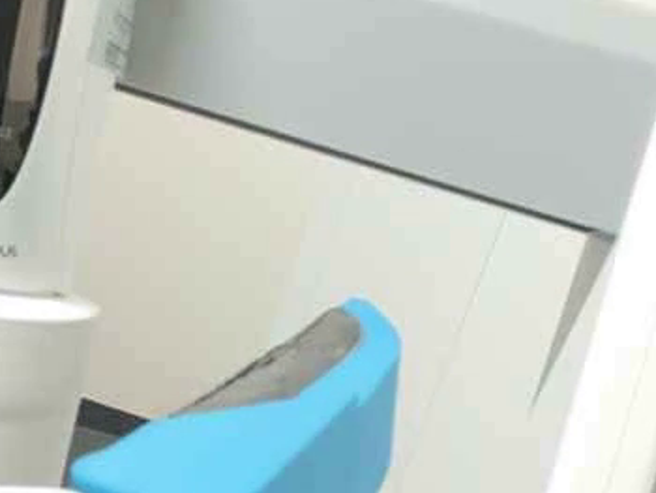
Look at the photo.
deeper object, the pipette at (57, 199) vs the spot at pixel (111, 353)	spot at pixel (111, 353)
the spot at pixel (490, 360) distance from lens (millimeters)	310
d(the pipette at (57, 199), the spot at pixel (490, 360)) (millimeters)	194
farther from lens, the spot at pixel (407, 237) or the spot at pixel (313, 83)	spot at pixel (407, 237)
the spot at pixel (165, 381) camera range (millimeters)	1015
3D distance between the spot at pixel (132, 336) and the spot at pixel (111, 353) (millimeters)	36
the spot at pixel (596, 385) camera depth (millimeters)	175
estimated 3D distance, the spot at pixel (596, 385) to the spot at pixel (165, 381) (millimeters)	889
